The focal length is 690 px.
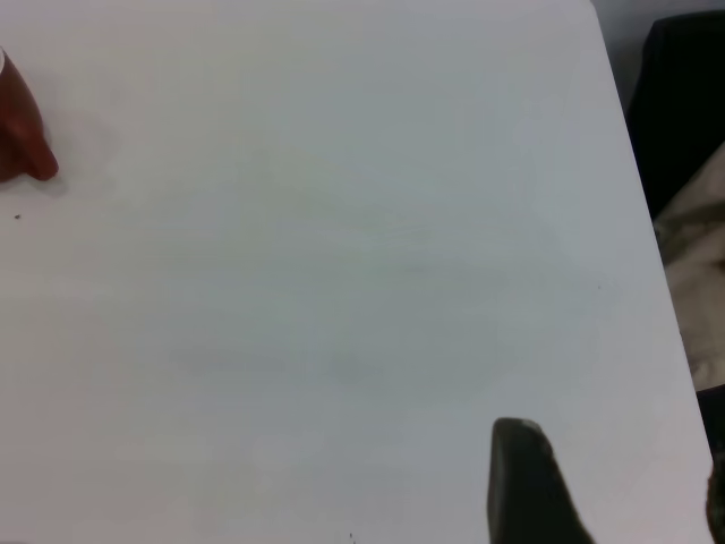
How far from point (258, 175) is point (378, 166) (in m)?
0.102

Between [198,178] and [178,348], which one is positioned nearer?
[178,348]

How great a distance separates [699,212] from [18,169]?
755 millimetres

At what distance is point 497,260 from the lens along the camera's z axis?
1.796 ft

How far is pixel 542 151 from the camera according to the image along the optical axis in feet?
1.995

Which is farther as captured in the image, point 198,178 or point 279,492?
point 198,178

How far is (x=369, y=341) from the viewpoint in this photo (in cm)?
50.3

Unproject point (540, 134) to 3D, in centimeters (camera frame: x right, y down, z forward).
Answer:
(16.5, -12.8, 61.8)

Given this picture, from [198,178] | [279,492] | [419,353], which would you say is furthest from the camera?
[198,178]

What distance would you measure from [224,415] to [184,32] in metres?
0.378

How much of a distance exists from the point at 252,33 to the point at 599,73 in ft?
1.092

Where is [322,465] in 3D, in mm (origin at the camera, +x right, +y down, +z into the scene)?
(-22, 124, 456)

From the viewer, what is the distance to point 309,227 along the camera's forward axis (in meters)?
0.551

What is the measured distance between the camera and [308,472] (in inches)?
17.83

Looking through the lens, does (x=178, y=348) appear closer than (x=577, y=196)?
Yes

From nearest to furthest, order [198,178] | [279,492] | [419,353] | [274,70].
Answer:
[279,492] < [419,353] < [198,178] < [274,70]

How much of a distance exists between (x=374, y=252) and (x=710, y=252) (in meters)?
0.475

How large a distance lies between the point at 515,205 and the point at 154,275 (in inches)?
11.66

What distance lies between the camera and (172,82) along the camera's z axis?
0.617 meters

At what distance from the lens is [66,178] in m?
0.556

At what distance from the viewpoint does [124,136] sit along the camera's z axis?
0.582m

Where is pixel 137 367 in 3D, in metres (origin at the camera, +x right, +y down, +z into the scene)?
(-0.152, 0.063, 0.481)

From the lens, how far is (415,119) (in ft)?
2.025
